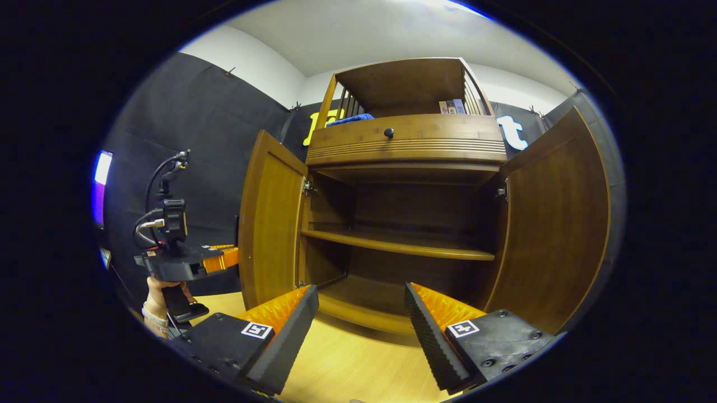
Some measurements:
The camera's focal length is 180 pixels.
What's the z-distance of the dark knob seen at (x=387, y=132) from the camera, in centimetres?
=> 42
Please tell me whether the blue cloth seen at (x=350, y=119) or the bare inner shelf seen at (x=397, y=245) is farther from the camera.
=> blue cloth
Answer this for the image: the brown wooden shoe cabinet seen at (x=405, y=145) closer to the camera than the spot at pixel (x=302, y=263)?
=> Yes.
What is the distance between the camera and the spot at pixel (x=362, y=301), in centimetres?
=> 59
